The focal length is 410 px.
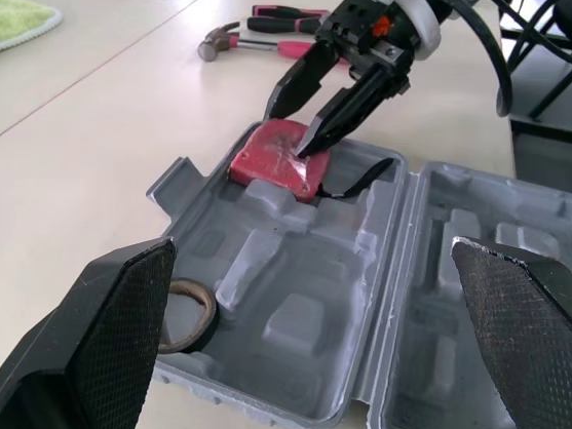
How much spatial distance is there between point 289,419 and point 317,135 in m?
0.171

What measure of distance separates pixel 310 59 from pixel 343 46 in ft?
0.119

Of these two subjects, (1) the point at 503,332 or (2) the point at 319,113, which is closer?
(1) the point at 503,332

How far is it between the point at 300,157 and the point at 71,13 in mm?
415

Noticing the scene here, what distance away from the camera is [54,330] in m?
0.060

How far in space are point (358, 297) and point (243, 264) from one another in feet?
0.213

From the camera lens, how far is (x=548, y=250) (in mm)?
234

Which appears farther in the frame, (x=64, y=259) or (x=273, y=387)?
(x=64, y=259)

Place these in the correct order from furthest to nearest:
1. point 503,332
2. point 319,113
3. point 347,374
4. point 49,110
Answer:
point 49,110
point 319,113
point 347,374
point 503,332

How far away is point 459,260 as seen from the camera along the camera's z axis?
0.100 meters

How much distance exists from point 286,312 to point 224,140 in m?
0.169

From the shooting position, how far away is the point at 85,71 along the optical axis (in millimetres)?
398

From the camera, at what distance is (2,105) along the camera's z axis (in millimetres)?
352

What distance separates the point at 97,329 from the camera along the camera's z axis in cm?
6.2

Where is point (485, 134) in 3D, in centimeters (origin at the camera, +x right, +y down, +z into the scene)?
(17.2, -6.9, 35.3)

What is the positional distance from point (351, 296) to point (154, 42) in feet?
1.225

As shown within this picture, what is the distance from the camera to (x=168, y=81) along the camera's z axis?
38.8cm

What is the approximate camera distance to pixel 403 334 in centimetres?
20.0

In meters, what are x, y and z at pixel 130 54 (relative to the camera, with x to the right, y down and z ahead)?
(-0.164, -0.169, 0.425)

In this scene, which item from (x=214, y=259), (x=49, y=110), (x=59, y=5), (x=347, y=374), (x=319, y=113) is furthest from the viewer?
(x=59, y=5)

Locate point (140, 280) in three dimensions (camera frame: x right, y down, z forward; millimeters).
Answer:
(-28, 13, 78)

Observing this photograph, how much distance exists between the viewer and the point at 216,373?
0.600ft
